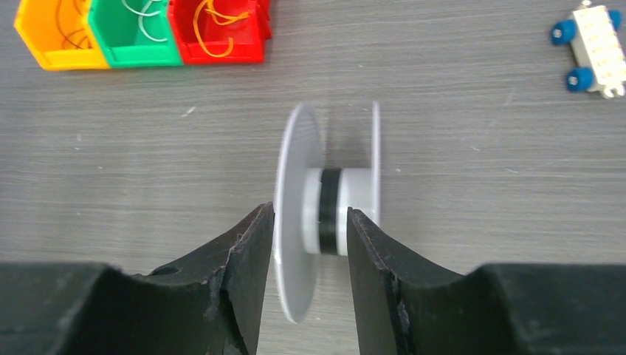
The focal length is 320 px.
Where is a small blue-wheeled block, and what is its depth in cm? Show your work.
Location: (579, 79)
Edge pixels: (579, 67), (579, 91)
Span in pixels = 91 − 67 = 24 px
Actual span ≈ 2.7 cm
Distance from the camera = focal length × actual span ÷ span in pixels = 320 × 2.7 ÷ 24 = 36.0 cm
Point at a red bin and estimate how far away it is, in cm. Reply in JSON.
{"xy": [224, 25], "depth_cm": 48.5}
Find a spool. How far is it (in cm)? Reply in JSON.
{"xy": [318, 190], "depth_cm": 27.4}
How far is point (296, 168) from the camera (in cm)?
25.3
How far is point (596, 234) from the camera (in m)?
0.349
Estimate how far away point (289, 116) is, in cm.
44.0
